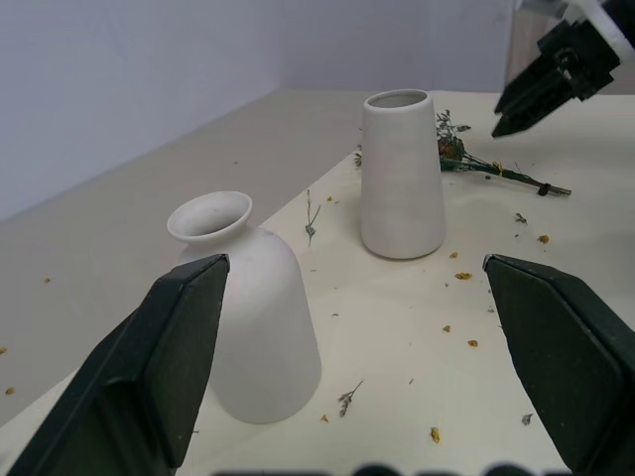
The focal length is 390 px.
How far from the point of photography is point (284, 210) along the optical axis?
0.46m

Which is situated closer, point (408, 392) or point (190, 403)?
point (190, 403)

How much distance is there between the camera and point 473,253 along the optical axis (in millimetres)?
346

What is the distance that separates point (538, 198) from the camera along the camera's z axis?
0.40 meters

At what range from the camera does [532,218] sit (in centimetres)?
37.3

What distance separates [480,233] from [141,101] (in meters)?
0.61

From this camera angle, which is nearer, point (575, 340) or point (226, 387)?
point (575, 340)

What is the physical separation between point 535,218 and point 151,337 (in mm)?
390

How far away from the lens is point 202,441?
0.797 ft

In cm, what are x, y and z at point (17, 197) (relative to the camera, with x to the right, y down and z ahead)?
(-44.5, -6.4, 57.0)

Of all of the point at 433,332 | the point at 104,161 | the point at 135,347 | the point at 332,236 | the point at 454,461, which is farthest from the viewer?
the point at 104,161

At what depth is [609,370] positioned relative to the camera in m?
0.06

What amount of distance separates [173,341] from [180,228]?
0.14 metres

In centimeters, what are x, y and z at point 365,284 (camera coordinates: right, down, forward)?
(4.1, 3.7, 33.8)

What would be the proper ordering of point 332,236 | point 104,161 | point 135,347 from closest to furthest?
point 135,347 → point 332,236 → point 104,161

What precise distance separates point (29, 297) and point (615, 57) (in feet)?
1.89

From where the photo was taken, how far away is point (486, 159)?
484 mm

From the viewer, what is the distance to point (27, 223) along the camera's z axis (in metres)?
0.55

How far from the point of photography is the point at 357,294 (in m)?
0.33

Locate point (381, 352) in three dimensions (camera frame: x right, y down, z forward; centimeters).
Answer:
(4.5, 7.9, 27.7)

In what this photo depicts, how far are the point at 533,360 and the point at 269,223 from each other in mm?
377

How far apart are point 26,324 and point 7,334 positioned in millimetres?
16
